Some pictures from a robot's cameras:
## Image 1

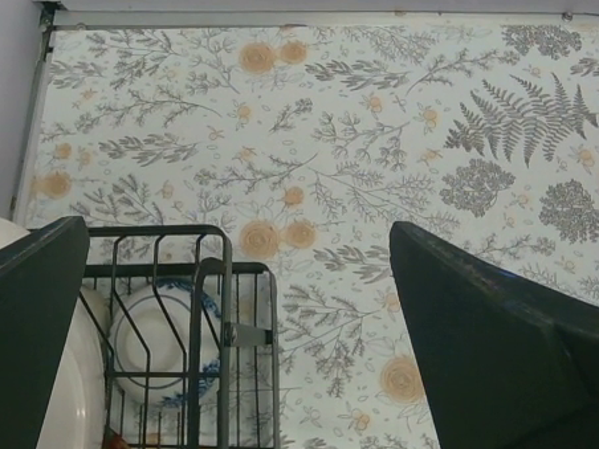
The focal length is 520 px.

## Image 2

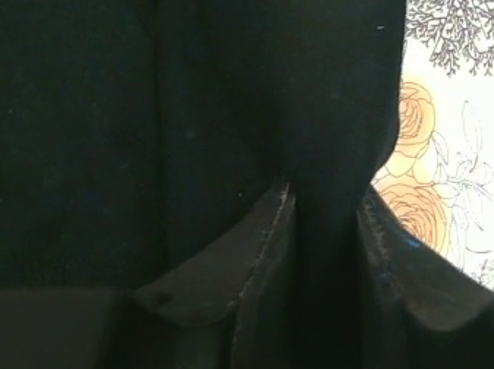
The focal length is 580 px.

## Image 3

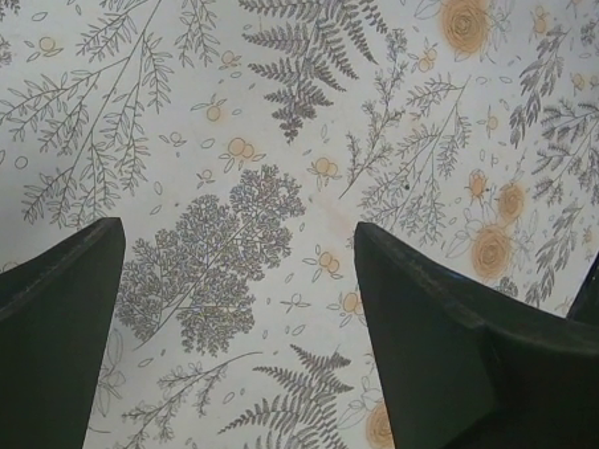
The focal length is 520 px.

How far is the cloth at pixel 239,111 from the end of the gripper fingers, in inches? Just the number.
6.6
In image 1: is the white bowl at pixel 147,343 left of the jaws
Yep
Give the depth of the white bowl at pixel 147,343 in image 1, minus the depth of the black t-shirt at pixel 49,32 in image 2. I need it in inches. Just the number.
10.5
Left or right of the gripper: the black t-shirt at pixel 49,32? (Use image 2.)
left
